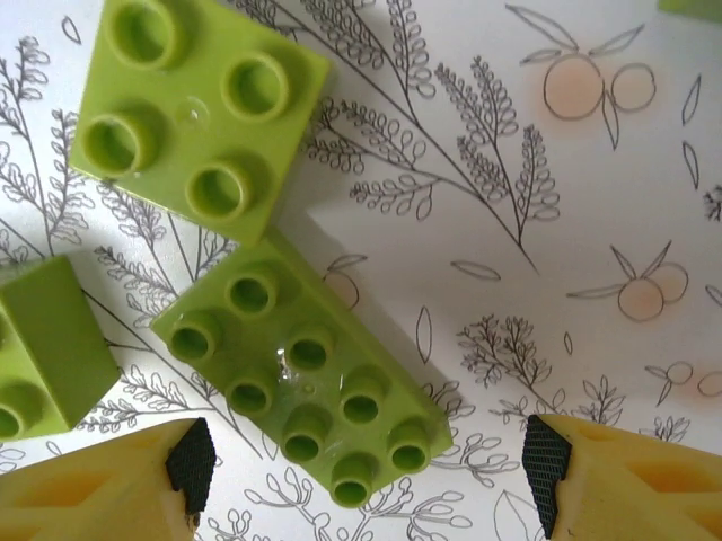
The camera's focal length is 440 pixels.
Prompt: Is this statement true or false: the square lime brick at (59,369) is not to the right of the green brick at (264,331)?
Response: true

Prompt: Of the square lime brick at (59,369) and the green brick at (264,331), how many sit further right in the photo than the green brick at (264,331): one or none?
Response: none

